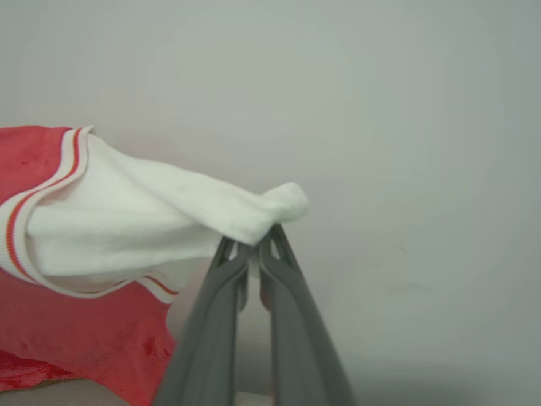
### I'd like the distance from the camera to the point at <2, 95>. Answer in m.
Roughly 0.262 metres from the viewpoint.

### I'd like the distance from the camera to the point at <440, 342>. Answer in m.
Roughly 0.393 metres from the viewpoint.

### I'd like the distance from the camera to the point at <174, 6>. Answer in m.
Roughly 0.220 metres from the viewpoint.

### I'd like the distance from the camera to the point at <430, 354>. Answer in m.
Roughly 0.408 metres from the viewpoint.

